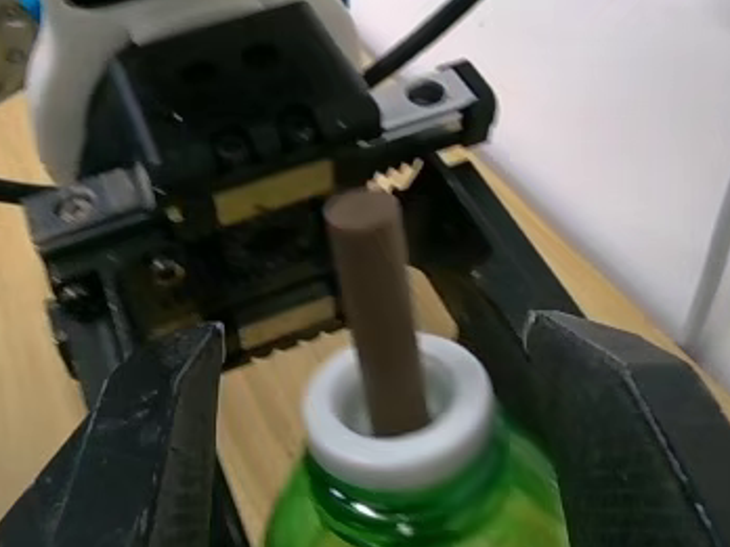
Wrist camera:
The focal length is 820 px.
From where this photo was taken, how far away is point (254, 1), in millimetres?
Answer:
It's about 137mm away.
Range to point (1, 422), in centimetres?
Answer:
Around 31.6cm.
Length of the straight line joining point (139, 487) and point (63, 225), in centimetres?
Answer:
That's roughly 6.5cm.
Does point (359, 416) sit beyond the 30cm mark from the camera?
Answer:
No
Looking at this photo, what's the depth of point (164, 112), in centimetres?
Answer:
It's 12.4cm away.
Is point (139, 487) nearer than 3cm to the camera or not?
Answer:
No
